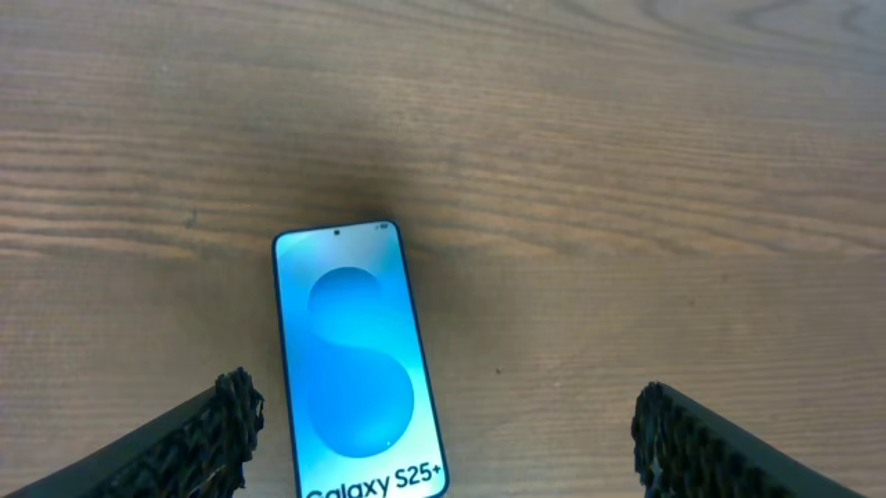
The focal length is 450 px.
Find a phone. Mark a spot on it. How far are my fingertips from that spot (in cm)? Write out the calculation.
Where the fingertips would meet: pixel (441, 408), depth: about 9.5 cm
Phone: pixel (364, 428), depth: about 23.2 cm
Ahead = object depth - fingertip depth = 23.2 - 9.5 = 13.7 cm
Right of the fingertips: about -4.1 cm
Down from the fingertips: about 5.9 cm
Straight-line distance = sqrt(ahead^2 + right^2 + down^2) = sqrt(13.7^2 + (-4.1)^2 + 5.9^2) = 15.5 cm
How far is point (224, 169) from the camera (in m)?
0.280
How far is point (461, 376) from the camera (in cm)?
25.9
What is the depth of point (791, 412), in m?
0.289
